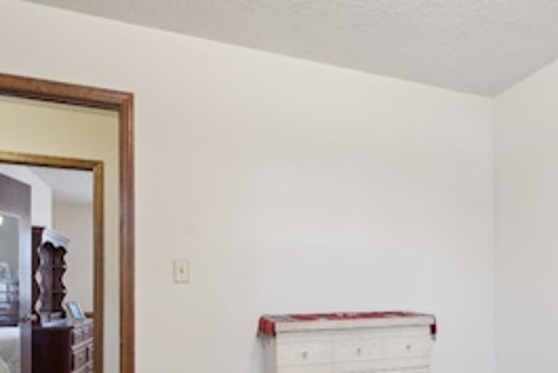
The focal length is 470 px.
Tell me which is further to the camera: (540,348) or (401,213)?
(401,213)

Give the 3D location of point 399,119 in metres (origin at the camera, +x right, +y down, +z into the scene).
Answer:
(0.81, -0.42, 3.09)

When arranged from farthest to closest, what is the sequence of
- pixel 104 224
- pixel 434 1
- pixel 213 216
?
pixel 104 224 > pixel 213 216 > pixel 434 1

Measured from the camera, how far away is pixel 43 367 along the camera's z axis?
5.28 m

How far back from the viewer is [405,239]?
294 centimetres

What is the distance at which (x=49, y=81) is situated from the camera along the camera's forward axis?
275 centimetres

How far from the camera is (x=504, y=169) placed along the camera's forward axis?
3021 millimetres

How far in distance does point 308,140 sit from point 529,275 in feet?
5.25

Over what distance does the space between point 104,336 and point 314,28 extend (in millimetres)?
2802

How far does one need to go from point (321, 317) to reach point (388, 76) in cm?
161

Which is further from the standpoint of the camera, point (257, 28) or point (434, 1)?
point (257, 28)

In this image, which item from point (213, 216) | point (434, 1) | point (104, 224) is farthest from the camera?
point (104, 224)

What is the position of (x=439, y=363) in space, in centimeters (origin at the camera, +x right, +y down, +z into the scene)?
(106, 117, 281)

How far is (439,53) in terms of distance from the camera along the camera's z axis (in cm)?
277

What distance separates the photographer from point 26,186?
16.8ft

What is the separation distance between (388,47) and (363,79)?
1.14 ft

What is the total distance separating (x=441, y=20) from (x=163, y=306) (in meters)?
2.05

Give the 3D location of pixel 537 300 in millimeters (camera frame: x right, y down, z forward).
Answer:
(1594, 681, 2521)

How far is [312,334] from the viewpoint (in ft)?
7.25

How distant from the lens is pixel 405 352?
7.34ft

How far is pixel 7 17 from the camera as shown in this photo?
2.81m

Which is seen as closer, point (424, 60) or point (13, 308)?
point (424, 60)

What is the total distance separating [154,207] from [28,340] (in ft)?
9.49
